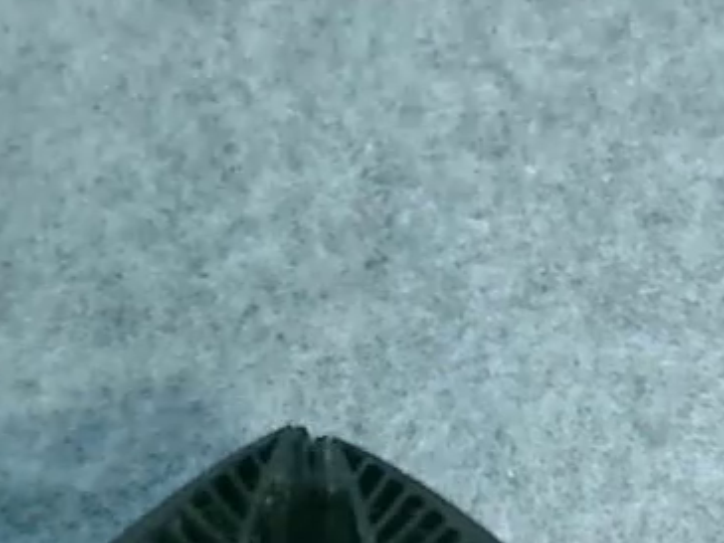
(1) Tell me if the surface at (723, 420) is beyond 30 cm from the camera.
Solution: no
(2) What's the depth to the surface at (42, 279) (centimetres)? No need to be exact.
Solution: ~14 cm
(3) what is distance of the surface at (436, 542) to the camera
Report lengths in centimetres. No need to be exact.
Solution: ~10 cm
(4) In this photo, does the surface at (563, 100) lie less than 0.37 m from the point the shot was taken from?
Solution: yes
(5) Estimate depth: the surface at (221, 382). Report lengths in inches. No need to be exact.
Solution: ~6 in
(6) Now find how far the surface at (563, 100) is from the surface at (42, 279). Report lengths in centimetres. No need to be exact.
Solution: ~9 cm
